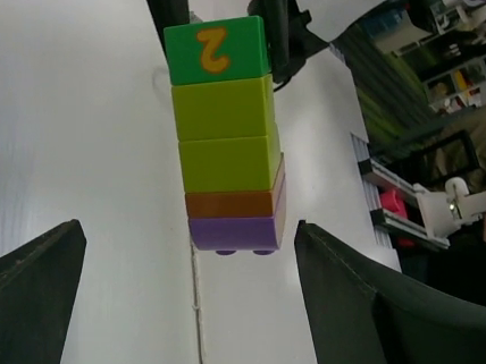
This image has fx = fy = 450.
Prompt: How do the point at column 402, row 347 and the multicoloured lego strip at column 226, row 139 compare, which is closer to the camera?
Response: The point at column 402, row 347.

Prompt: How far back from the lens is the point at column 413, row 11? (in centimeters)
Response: ~460.8cm.

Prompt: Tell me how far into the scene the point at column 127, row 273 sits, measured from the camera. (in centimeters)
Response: ~37.5cm.

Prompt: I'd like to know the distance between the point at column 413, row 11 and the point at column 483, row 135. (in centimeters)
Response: ~317.5cm.

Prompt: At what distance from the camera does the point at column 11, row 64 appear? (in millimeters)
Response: ~348mm.

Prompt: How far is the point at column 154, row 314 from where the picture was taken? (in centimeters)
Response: ~38.6cm.

